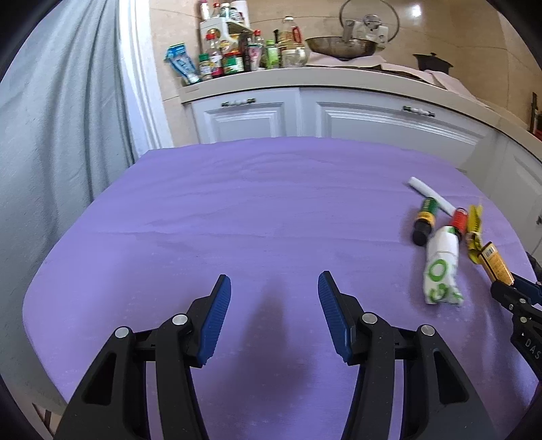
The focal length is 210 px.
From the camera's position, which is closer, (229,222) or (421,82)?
(229,222)

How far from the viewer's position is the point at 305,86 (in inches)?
20.40

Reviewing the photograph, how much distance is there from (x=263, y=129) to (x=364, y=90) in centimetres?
35.4

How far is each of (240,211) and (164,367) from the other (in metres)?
0.201

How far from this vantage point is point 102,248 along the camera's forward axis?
0.684ft

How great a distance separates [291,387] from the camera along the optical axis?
10.0 centimetres

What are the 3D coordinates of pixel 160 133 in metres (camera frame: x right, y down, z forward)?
(-0.353, -0.295, 0.530)

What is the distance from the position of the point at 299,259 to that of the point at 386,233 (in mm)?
97

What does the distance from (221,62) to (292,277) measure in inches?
29.93

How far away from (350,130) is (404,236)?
524 millimetres

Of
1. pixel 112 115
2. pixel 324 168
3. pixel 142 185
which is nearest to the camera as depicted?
pixel 324 168

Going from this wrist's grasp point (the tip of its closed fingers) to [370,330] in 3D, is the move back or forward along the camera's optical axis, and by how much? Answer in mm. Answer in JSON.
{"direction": "back", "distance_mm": 63}

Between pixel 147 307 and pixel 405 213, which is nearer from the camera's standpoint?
pixel 147 307

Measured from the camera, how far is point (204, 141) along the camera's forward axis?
0.706 m

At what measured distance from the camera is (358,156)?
330 mm

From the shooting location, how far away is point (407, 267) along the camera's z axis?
157mm

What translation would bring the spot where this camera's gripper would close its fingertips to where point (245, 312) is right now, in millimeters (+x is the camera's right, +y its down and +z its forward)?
(-21, 28, 14)

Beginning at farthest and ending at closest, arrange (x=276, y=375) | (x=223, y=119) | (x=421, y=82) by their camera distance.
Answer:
(x=223, y=119), (x=421, y=82), (x=276, y=375)

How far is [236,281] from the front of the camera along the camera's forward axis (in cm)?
16.6

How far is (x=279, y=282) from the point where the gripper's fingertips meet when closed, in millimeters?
33

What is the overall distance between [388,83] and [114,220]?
0.737 metres

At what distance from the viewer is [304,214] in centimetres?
22.4

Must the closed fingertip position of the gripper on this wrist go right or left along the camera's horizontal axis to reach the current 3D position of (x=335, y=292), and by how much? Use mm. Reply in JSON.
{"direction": "right", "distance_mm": 31}

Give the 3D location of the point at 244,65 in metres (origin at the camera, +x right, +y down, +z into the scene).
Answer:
(-0.103, -0.571, 0.564)

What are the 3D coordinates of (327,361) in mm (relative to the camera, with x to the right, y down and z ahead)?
(35, 87, 111)

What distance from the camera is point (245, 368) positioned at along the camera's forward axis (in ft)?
0.367
